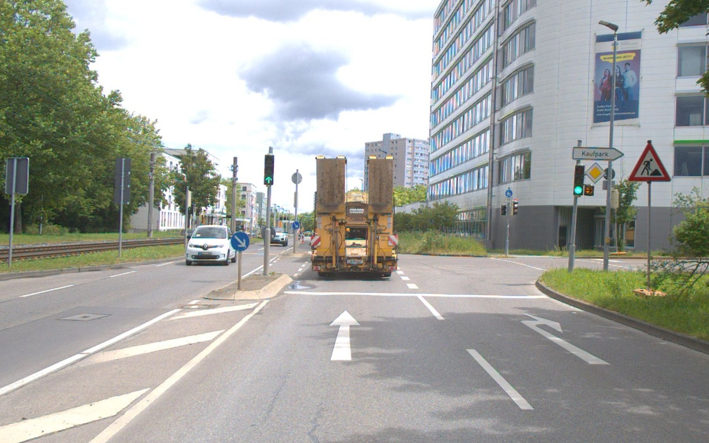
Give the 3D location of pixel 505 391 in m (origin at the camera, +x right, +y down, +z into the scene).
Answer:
(1.44, 1.54, 6.70)

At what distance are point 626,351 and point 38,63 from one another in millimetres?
49794

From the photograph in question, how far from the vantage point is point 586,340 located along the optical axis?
9929 millimetres

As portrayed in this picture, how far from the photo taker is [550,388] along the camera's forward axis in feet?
22.9

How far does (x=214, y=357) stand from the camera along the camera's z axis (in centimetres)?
840

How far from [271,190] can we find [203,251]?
8.72m

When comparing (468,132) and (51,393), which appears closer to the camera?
(51,393)

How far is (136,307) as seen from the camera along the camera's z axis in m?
13.6

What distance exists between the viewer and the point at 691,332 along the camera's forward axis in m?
9.95

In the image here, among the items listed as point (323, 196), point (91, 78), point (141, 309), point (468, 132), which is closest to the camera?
point (141, 309)

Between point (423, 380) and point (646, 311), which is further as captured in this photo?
point (646, 311)

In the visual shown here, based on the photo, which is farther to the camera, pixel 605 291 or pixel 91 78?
pixel 91 78

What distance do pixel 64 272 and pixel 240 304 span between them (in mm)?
10394

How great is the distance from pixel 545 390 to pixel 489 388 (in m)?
0.53

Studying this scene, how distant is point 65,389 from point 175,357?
173cm

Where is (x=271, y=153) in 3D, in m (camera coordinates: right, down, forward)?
(-2.35, -1.83, 20.19)

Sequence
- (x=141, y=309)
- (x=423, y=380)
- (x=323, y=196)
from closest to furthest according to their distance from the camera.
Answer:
1. (x=423, y=380)
2. (x=141, y=309)
3. (x=323, y=196)

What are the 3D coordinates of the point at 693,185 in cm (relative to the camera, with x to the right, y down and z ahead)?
(2322, -234, 4807)

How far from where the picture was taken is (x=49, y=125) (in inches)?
1939

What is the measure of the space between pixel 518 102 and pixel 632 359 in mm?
51856

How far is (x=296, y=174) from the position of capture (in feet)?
127

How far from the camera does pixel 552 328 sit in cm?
1112

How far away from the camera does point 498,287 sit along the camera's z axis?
19.0 meters
